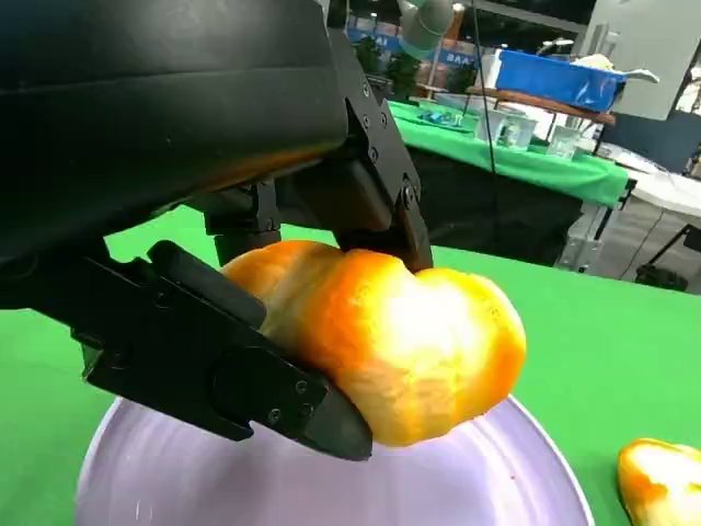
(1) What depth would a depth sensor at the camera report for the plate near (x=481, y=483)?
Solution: 19.4 centimetres
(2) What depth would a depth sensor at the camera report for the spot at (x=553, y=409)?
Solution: 26.0 centimetres
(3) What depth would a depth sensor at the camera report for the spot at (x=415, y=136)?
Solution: 78.7 centimetres
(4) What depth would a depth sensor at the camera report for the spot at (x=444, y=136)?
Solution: 78.9 centimetres
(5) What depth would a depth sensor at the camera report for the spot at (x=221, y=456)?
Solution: 18.4 centimetres
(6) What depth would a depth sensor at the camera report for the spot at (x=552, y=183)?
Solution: 80.1 centimetres
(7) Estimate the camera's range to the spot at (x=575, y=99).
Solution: 83.6 centimetres
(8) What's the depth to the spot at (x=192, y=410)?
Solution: 8.5 centimetres
